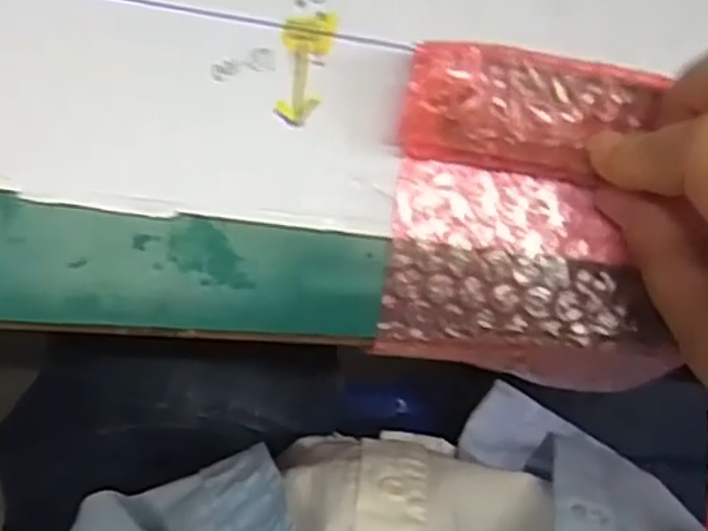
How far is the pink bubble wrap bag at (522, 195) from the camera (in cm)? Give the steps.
Edge pixels: (526, 49), (526, 380)
True size ≈ 10.0 cm
Size in pixels = 380 - 49 = 331 px
Focal length ≈ 790 px
Depth = focal length * true size / size in pixels = 790 * 10.0 / 331 = 23.9 cm
